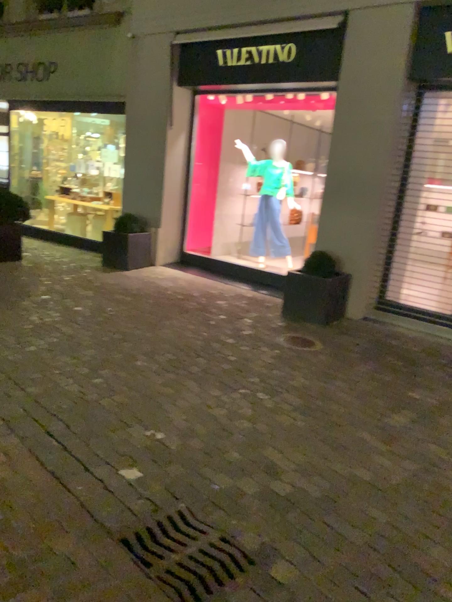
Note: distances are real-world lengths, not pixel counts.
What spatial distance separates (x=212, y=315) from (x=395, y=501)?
290 centimetres

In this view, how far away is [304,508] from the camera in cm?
224

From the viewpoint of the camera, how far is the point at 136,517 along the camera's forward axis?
2.09m

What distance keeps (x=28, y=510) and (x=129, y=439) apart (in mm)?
688

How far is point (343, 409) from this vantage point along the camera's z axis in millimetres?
3227

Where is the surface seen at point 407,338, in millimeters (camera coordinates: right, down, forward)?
(1792, 436, 4902)

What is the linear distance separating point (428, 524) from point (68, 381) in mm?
2250

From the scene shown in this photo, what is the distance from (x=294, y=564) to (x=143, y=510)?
665 millimetres

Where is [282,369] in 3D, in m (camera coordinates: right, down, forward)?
(0.44, 0.57, 3.80)

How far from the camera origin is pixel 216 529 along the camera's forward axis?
208 centimetres

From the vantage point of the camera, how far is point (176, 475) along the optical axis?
2.40 meters

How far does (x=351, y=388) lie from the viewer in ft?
11.7

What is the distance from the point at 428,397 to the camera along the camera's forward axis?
3539mm

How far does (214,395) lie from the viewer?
10.7 feet

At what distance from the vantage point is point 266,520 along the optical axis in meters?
2.15

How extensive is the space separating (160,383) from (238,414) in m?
0.62

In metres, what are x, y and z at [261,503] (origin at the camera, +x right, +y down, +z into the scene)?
(0.16, 0.95, 2.26)

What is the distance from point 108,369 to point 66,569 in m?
1.82
